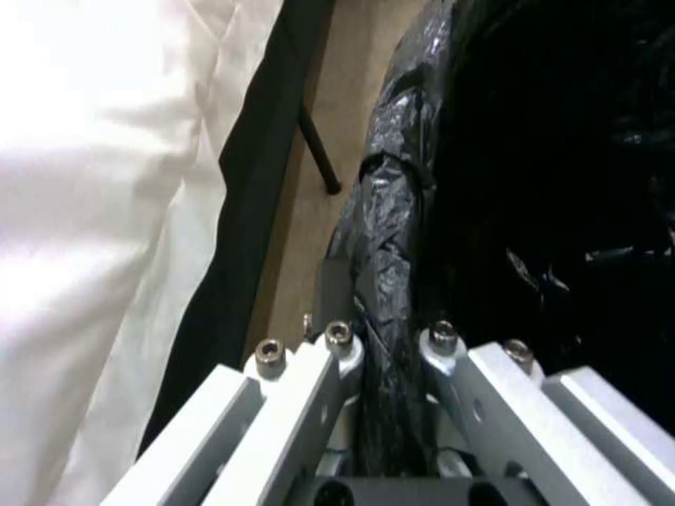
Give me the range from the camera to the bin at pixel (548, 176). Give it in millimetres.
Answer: 186 mm.
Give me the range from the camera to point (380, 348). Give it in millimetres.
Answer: 93 mm.
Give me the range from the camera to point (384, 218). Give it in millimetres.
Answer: 105 mm.
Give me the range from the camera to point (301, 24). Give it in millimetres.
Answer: 547 mm.
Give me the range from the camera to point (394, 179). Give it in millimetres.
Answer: 109 mm.
